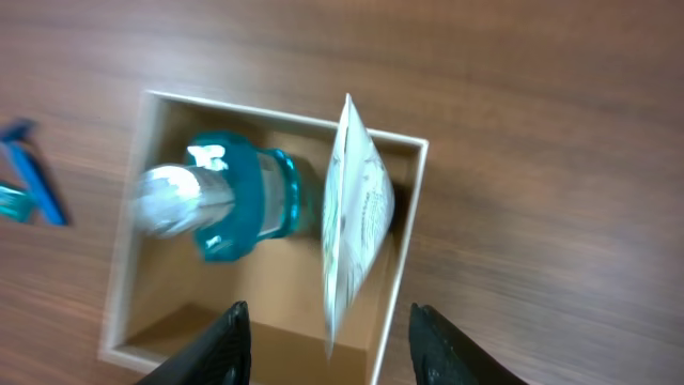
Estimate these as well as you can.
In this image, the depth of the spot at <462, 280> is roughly 31 centimeters.
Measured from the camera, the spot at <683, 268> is 29 centimeters away.
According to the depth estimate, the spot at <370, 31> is 32 centimeters from the camera.
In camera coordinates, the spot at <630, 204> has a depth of 29 centimeters.
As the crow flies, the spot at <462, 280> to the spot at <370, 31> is 24 centimeters.
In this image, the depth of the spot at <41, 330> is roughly 36 centimeters.
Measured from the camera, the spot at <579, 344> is 30 centimeters away.
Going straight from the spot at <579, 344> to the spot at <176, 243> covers 36 centimeters.
